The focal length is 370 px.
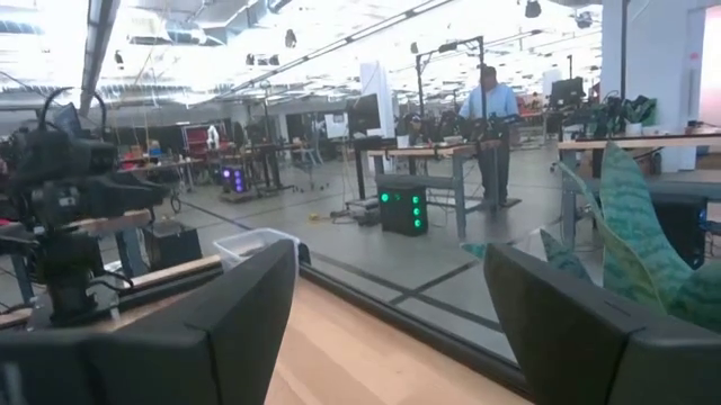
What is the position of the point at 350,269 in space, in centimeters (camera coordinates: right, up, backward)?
(-7.1, -54.8, -294.7)

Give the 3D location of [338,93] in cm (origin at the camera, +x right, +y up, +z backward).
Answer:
(-28.3, 142.5, -488.2)

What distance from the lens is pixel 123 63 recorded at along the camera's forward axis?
4358 millimetres

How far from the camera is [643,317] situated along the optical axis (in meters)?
0.064

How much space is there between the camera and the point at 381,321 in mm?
512

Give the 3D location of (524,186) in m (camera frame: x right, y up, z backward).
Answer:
(1.809, 0.164, -4.027)

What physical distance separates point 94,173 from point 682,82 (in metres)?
3.775

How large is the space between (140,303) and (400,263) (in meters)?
2.436

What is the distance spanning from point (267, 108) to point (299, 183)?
109.7 cm

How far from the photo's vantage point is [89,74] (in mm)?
3827

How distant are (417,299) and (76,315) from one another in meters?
1.967

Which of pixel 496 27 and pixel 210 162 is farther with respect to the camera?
pixel 210 162

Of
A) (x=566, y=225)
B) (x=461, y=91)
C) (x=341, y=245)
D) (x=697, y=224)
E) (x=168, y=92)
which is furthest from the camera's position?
(x=168, y=92)

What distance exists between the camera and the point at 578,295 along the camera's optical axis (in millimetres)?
72

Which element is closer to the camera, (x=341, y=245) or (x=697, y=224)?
(x=697, y=224)

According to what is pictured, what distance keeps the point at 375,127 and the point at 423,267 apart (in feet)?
5.625

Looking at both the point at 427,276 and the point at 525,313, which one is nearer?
the point at 525,313

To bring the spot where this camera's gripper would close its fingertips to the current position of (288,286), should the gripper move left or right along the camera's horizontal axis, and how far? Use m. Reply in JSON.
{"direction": "left", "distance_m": 0.029}

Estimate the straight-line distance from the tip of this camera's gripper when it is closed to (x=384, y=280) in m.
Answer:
2.639

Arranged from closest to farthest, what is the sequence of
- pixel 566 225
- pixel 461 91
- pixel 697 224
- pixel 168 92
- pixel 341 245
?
pixel 697 224 → pixel 566 225 → pixel 341 245 → pixel 461 91 → pixel 168 92

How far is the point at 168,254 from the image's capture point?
7.809ft

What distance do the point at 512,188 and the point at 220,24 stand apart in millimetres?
4099

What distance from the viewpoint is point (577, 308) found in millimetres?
70

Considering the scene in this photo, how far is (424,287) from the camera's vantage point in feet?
8.146

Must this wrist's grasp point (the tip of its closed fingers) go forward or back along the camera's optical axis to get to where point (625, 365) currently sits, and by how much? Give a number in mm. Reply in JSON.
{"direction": "back", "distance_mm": 50}

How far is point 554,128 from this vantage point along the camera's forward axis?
3.932 m

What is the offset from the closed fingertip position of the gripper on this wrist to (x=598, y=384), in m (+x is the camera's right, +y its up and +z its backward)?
(0.032, -0.014, 0.044)
